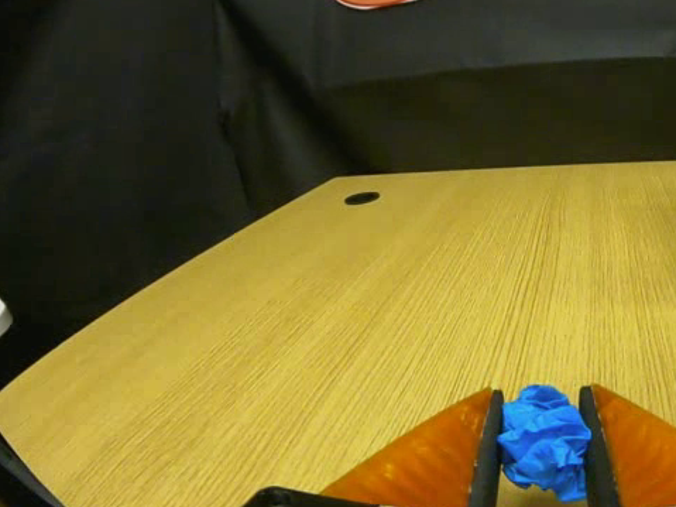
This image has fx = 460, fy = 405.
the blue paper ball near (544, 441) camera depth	106 millimetres
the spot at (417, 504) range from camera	86 millimetres
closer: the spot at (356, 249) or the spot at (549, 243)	the spot at (549, 243)
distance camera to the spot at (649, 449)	84 millimetres
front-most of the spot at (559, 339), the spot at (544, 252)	the spot at (559, 339)
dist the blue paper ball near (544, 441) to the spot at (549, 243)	305 millimetres
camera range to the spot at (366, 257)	442 millimetres
